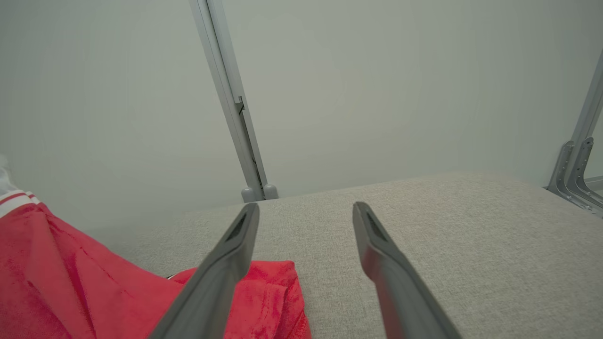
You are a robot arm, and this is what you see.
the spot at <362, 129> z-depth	64.9 centimetres
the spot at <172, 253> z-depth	29.1 centimetres
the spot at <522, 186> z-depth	32.3 centimetres
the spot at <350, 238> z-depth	27.0 centimetres
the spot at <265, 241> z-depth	28.5 centimetres
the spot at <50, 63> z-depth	55.4 centimetres
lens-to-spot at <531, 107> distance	62.7 centimetres
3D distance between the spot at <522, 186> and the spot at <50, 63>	103.5 centimetres
